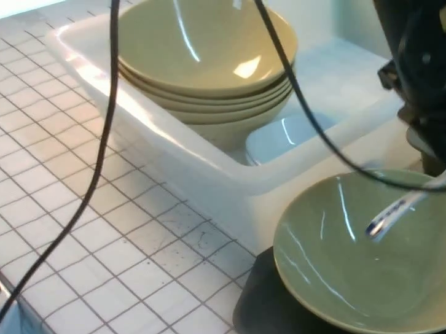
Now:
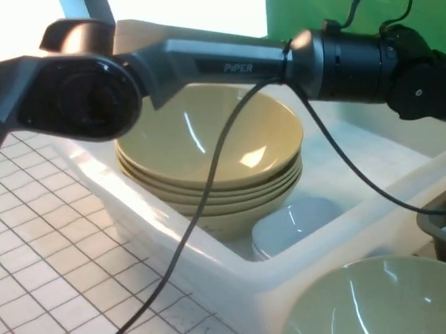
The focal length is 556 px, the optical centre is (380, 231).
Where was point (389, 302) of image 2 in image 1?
[377, 212]
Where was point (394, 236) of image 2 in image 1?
[384, 150]
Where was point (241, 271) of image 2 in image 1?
[236, 174]
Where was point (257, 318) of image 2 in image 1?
[251, 222]
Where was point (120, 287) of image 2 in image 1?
[118, 192]
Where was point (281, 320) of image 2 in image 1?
[273, 224]
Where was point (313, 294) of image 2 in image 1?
[304, 200]
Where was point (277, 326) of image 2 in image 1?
[270, 230]
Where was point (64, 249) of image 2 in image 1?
[62, 155]
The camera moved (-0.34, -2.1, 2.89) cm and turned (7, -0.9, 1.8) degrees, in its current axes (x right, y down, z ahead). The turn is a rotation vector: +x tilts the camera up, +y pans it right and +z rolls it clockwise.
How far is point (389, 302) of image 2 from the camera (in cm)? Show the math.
Match in image 1: (377, 212)
Lens distortion: small
With the camera's turn undone = (377, 212) rotated by (-7, 0.9, -1.8) degrees = (386, 280)
Disparity in y = 280 - 302 = -22 px
Pixels from centre = 280 - 231 = 49 px
Depth = (focal length * move down - pixels from centre * move ahead) / disparity = (556 * (-2.1) - 49 * 2.89) / (-22) = (-1167.6 - 141.61) / (-22) = -1309.21 / (-22) = 59.5 cm
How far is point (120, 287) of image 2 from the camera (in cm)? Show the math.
Match in image 1: (118, 192)
Lens distortion: small
With the camera's turn undone = (118, 192) rotated by (-7, 0.9, -1.8) degrees = (129, 268)
Disparity in y = 268 - 287 = -19 px
Pixels from centre = 268 - 231 = 37 px
Depth = (focal length * move down - pixels from centre * move ahead) / disparity = (556 * (-2.1) - 37 * 2.89) / (-19) = (-1167.6 - 106.93) / (-19) = -1274.53 / (-19) = 67.1 cm
